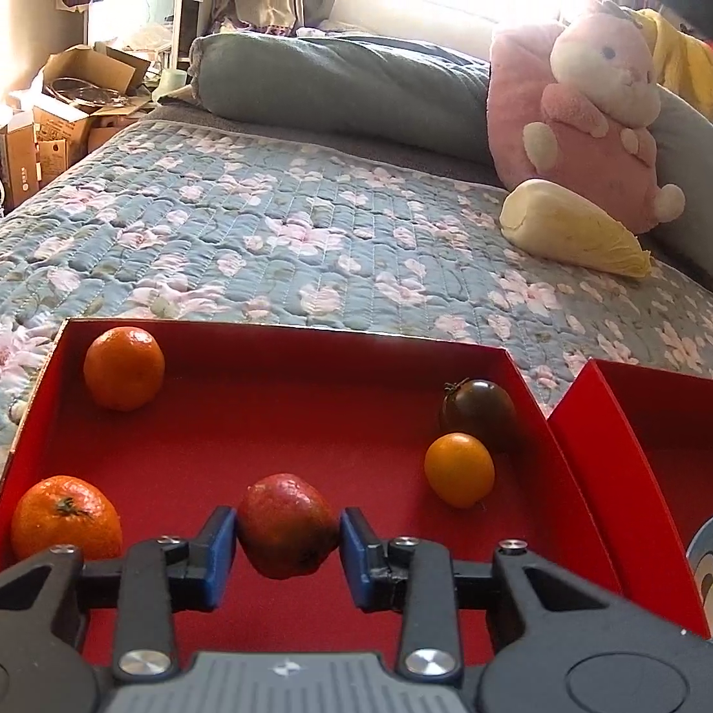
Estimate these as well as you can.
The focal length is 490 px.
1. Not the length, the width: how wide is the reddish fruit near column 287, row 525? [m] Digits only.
0.03
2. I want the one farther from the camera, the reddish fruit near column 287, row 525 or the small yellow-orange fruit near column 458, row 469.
small yellow-orange fruit
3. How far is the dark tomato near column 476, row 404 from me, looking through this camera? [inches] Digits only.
9
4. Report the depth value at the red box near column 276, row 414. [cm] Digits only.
23
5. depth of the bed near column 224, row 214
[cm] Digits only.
39
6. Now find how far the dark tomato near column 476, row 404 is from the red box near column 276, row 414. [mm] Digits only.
96
